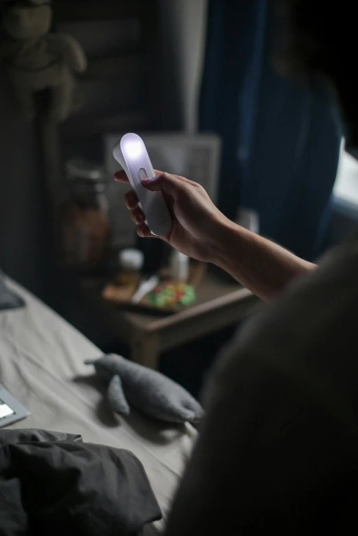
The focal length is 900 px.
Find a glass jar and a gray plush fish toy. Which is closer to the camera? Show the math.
Glass jar: at (85, 218), depth ≈ 205.1 cm
Gray plush fish toy: at (145, 391), depth ≈ 156.9 cm
Compare the depths: 156.9 < 205.1
Answer: gray plush fish toy
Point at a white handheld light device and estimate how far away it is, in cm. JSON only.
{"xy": [135, 175], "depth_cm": 154.2}
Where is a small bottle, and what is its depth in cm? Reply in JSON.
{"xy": [129, 266], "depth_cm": 206.6}
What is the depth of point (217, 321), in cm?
208.6
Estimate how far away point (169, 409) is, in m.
1.53
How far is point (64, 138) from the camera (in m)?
2.16
